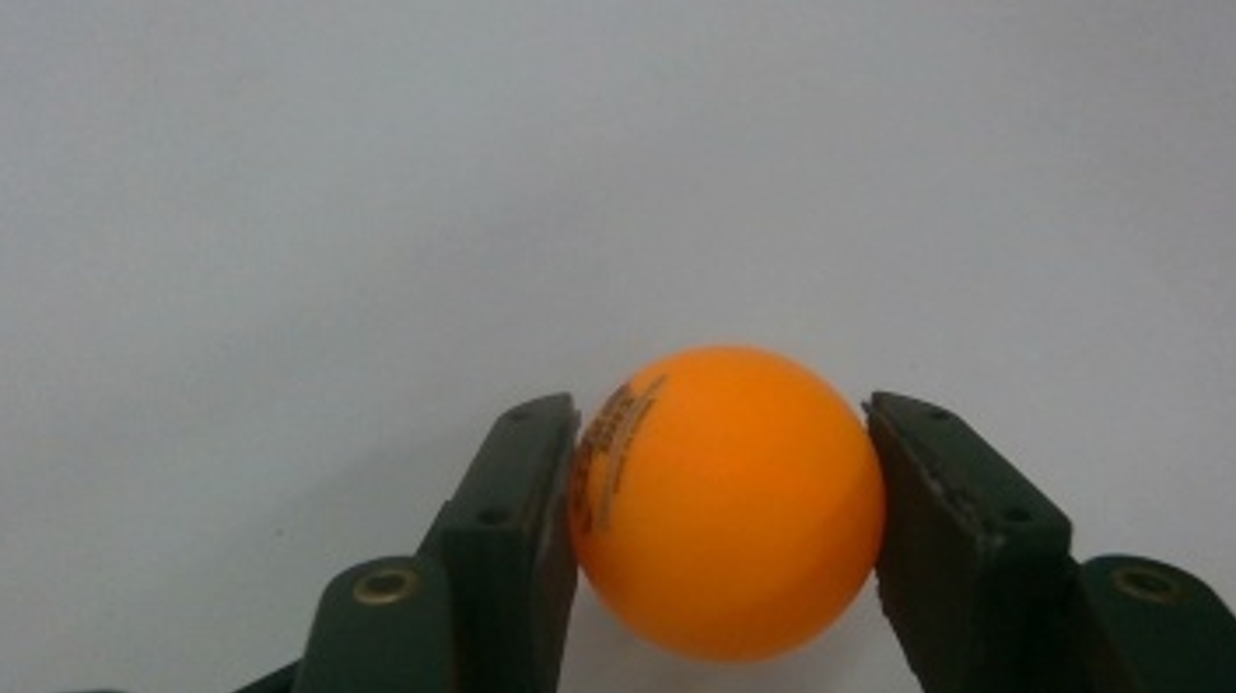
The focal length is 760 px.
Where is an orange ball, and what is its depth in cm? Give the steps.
Pixel: (730, 505)
Opposite edges: (730, 348), (730, 659)
Size in pixels = 659 − 348 = 311 px
True size ≈ 3.2 cm
Distance = focal length × true size / size in pixels = 760 × 3.2 / 311 = 7.8 cm
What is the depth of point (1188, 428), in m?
0.164
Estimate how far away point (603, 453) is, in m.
0.075
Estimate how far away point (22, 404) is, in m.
0.138
